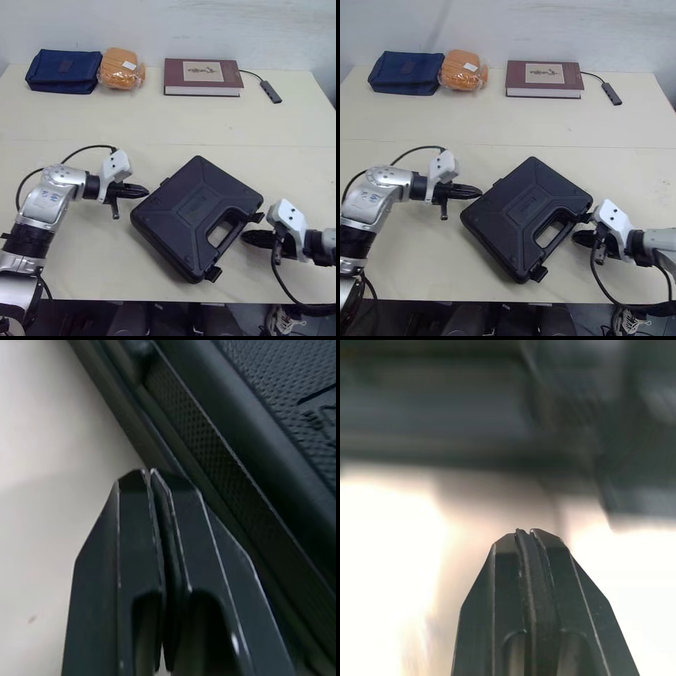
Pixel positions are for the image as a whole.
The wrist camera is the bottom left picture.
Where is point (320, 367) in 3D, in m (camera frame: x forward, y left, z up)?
(0.090, -0.037, 0.034)

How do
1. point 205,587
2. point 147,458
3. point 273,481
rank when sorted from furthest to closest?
point 147,458, point 273,481, point 205,587

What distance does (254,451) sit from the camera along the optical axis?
0.270ft

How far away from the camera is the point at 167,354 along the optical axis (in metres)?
0.095

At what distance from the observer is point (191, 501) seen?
0.072m

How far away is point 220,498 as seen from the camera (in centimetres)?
9.4

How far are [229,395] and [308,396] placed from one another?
0.017 m

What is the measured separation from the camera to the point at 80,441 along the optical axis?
13.1 centimetres

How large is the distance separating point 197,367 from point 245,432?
0.022 metres

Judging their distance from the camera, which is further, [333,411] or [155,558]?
[333,411]

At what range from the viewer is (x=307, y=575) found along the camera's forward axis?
3.11 inches

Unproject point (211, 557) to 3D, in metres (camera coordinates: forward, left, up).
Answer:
(0.064, -0.007, -0.008)

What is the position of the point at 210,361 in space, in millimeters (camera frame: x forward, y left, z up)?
(88, -10, 36)

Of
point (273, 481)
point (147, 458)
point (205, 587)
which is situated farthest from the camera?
point (147, 458)

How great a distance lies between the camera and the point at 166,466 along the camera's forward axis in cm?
11.3

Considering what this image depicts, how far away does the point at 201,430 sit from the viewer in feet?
0.303

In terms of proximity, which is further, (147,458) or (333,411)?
(147,458)

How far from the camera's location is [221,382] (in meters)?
0.087

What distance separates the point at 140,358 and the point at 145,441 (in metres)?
0.030

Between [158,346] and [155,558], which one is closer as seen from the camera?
[155,558]

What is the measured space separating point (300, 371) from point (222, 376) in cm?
1.8

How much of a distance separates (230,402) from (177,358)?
21 millimetres
